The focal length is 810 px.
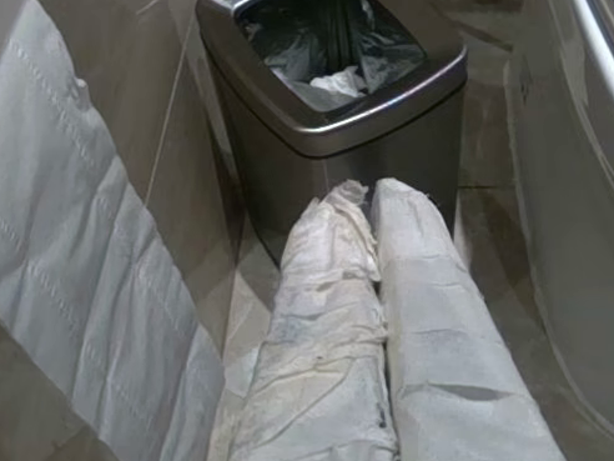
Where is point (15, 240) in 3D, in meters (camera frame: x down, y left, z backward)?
(0.004, 0.091, -0.249)

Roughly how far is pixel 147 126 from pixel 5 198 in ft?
1.369

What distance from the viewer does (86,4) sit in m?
0.526

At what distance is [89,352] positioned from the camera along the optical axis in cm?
30.6

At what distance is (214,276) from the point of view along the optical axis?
85.6cm

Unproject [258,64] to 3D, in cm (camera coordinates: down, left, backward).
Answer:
(-14.6, 4.3, -72.2)

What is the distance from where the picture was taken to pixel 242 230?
3.195ft

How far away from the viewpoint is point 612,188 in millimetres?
507

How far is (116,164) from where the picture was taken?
323 millimetres

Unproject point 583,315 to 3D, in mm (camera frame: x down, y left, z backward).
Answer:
(77, -247, -724)

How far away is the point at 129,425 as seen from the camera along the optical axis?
13.95 inches

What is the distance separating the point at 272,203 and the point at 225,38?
0.550ft

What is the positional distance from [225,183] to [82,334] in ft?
2.033

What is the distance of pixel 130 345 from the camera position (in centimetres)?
34.3

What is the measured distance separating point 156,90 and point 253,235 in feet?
1.031

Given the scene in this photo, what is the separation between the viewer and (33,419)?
45.3 centimetres
